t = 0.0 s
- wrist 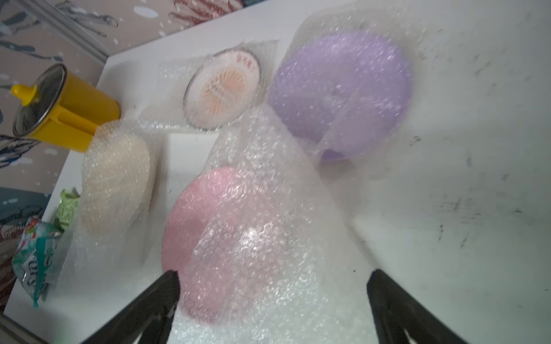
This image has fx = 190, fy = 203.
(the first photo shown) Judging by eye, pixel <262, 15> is 42.8 centimetres from the camera.
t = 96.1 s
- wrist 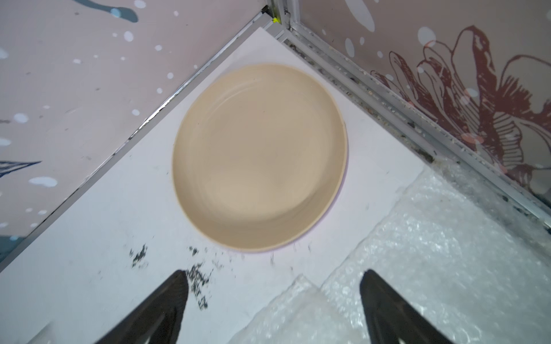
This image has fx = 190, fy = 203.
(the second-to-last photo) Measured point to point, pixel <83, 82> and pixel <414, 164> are 67.8 centimetres apart.
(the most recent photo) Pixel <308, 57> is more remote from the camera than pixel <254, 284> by 8.1 centimetres.
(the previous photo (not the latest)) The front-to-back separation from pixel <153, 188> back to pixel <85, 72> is 24.8 centimetres.
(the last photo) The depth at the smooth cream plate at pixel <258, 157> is 22.4 centimetres.
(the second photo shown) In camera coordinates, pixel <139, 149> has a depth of 29.9 centimetres.
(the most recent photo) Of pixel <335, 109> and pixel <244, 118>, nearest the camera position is pixel <335, 109>.
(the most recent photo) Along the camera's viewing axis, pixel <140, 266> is 25.3 centimetres out.
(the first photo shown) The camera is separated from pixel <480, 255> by 19.5 centimetres.
